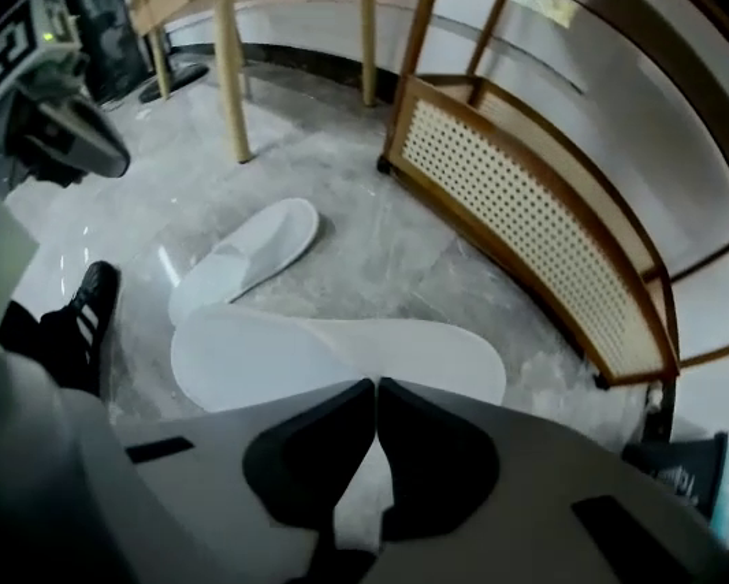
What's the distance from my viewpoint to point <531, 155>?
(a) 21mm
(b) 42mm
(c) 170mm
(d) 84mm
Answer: c
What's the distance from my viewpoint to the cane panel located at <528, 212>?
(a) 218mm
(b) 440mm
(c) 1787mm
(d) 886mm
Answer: a
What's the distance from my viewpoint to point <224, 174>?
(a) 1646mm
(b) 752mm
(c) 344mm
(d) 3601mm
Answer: c
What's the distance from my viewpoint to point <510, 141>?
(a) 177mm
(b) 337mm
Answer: a
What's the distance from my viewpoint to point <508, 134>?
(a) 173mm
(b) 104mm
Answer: a
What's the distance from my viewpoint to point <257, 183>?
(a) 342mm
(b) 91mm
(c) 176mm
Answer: a
